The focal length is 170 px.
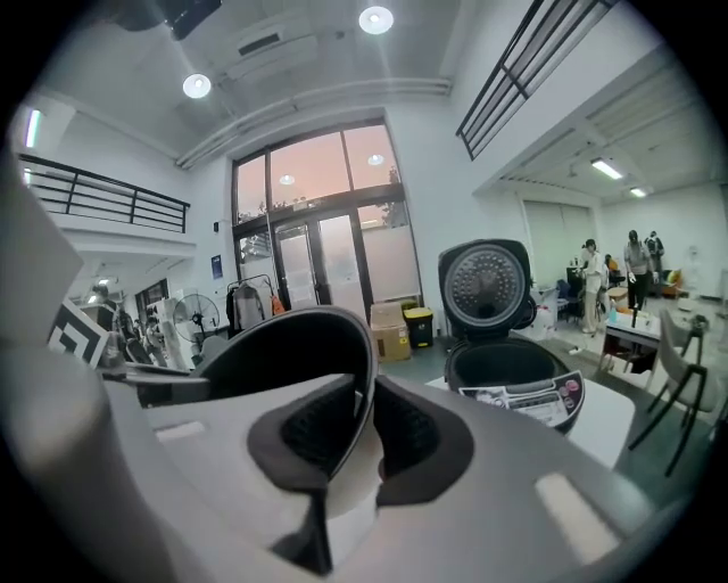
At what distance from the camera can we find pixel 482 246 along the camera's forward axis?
0.395m

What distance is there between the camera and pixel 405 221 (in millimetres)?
2869

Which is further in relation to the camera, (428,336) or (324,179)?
(324,179)

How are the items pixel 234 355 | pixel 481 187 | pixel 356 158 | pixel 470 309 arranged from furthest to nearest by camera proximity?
pixel 356 158 > pixel 481 187 > pixel 470 309 > pixel 234 355

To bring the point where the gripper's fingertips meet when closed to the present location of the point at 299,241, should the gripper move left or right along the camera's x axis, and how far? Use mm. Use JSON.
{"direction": "left", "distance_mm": 1197}

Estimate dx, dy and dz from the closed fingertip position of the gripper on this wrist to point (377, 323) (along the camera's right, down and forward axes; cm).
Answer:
(17.0, 39.6, 231.0)

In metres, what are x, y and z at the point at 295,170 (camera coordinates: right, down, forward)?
(-1.389, -2.412, 2.816)

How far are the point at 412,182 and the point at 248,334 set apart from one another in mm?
3136

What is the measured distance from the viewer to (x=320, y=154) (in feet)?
9.083

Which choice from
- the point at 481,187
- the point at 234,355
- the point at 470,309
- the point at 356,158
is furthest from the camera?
the point at 356,158

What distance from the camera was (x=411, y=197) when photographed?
8.325 feet

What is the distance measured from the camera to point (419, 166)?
247.0 centimetres

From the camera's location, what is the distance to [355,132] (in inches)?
106.34

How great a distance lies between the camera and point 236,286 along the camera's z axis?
279.2 centimetres

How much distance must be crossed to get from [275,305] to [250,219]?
6.305 ft

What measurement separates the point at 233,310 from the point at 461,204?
4.233 meters

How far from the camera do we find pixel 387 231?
2904mm

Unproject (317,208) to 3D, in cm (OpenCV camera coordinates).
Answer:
(-85.4, -149.8, 283.1)

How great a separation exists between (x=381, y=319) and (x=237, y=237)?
10.819 ft

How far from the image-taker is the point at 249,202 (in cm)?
291.2

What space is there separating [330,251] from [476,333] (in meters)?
2.823

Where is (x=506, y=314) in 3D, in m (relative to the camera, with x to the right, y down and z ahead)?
(0.401, 0.063, 0.404)

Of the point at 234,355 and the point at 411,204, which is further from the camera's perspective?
the point at 411,204

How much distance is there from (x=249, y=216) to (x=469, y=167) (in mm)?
4236

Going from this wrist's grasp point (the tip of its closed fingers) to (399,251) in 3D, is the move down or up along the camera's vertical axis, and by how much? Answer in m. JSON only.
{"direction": "up", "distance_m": 0.779}

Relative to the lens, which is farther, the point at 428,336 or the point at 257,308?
the point at 257,308

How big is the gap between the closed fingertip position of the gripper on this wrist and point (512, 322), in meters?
0.512
